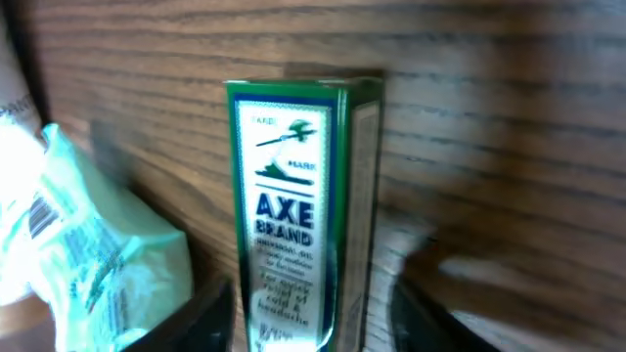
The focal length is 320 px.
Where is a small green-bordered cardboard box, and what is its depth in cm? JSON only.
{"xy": [305, 122], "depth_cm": 6.6}
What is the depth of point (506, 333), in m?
0.087
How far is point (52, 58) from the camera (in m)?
0.150
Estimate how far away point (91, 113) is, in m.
0.148
